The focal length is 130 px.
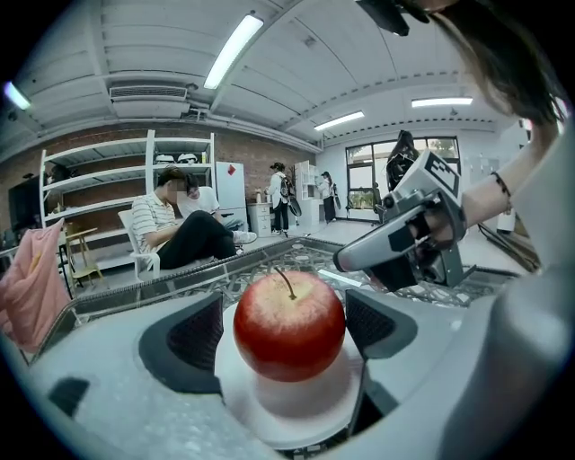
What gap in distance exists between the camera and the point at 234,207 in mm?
2304

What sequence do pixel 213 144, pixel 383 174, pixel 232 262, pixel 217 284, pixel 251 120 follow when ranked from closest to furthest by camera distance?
pixel 217 284, pixel 232 262, pixel 213 144, pixel 251 120, pixel 383 174

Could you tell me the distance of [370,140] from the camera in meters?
3.476

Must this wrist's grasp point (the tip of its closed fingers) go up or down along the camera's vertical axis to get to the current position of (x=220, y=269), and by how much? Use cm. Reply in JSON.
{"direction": "down", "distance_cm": 3.4}

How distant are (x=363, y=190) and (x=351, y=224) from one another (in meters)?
1.298

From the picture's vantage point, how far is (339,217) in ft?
15.379

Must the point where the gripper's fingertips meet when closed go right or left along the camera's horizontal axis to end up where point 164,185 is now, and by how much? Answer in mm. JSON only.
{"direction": "left", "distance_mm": 895}

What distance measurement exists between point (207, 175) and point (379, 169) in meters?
4.659

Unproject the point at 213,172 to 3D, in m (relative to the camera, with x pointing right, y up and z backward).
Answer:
(-1.167, 0.849, -1.893)

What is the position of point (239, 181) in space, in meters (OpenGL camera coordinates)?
(-0.875, 0.816, -2.311)

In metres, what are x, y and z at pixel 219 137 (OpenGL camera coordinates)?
(-1.471, 1.946, -2.437)

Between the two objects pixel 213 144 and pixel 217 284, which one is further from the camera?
pixel 213 144

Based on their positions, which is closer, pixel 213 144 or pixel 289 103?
pixel 213 144

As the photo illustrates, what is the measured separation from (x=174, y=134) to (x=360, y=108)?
3.957 meters

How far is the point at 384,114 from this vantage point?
234.6 centimetres

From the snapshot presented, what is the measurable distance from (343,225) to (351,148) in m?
2.656

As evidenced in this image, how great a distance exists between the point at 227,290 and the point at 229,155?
320.8 centimetres

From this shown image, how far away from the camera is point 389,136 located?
3.044m

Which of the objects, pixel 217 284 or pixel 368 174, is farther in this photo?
pixel 368 174

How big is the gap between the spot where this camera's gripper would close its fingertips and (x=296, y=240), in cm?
30.8

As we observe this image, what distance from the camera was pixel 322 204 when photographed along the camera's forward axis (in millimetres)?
4494

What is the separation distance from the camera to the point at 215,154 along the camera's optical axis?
244.0cm

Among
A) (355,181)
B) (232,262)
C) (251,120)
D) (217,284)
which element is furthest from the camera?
(355,181)

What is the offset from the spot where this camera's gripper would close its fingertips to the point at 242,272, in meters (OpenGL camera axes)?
(-0.097, -0.036, -0.139)

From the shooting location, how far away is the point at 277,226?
3.346 meters

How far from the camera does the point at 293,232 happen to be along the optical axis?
3.191 m

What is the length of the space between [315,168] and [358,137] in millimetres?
1736
